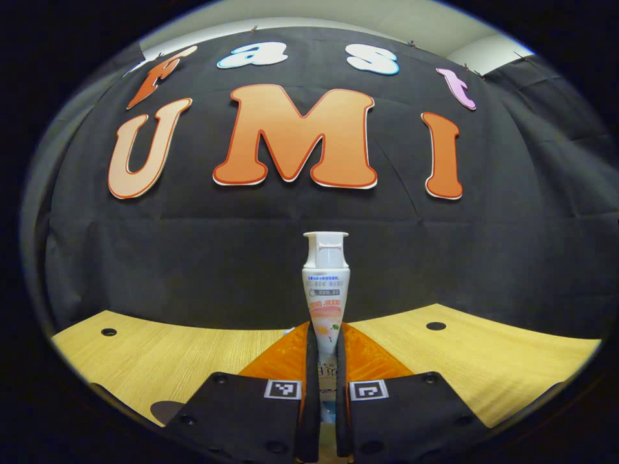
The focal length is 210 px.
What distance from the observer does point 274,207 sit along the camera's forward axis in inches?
17.85

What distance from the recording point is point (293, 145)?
1.439ft

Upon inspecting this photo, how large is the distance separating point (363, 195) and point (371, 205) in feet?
0.120

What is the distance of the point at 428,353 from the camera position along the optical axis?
318mm

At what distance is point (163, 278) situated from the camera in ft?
1.337

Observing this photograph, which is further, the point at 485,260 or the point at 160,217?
the point at 485,260

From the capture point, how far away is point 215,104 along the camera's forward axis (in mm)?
405

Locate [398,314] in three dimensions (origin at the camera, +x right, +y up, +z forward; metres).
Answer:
(0.267, -0.289, 0.543)

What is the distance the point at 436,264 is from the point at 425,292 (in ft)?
0.354

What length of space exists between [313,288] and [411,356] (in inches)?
15.47

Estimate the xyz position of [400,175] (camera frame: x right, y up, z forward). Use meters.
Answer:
(0.238, 0.173, 0.492)

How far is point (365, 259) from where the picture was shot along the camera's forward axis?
501mm

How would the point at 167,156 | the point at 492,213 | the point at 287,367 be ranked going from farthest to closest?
the point at 492,213, the point at 167,156, the point at 287,367

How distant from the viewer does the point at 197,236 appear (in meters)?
0.427

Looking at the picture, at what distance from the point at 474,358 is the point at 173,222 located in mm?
762

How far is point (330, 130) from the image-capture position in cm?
44.6

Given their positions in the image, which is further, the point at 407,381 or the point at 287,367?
the point at 287,367

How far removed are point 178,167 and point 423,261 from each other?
732mm

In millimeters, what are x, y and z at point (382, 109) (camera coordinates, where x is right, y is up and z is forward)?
(195, 394, 460)

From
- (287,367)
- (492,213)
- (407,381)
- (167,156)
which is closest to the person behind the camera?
(407,381)

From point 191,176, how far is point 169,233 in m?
0.160

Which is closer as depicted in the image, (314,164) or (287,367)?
(287,367)

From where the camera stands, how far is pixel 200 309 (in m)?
0.431
